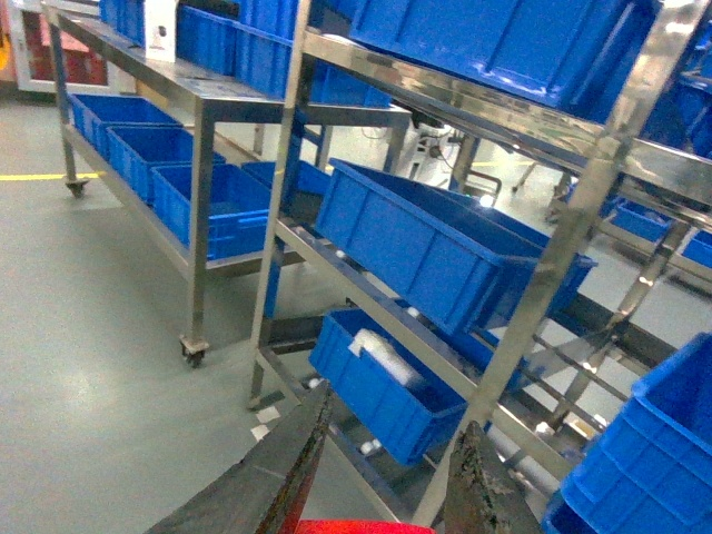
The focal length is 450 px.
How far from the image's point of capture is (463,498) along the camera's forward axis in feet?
0.275

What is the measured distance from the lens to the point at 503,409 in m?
0.691

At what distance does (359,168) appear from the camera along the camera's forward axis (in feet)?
3.474

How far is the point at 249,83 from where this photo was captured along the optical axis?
4.690ft

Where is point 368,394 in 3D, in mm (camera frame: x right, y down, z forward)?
(15, 292, 1114)

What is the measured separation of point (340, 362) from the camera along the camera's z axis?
118.0cm

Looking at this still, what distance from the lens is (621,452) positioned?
1.585 feet

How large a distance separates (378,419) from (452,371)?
0.411 meters

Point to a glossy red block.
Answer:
(362, 525)

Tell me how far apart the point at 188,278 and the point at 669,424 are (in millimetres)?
1244

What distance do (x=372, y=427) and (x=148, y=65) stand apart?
1.215 metres

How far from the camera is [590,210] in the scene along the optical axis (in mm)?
555

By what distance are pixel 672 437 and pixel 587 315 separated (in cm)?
88.8

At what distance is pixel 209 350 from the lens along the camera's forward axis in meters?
1.596

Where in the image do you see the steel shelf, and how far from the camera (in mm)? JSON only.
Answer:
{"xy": [556, 279], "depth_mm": 605}

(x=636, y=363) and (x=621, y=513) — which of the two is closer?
(x=621, y=513)

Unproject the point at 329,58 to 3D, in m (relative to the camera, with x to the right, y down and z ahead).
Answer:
(-0.061, -0.411, 0.833)

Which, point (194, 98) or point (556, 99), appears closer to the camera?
point (556, 99)
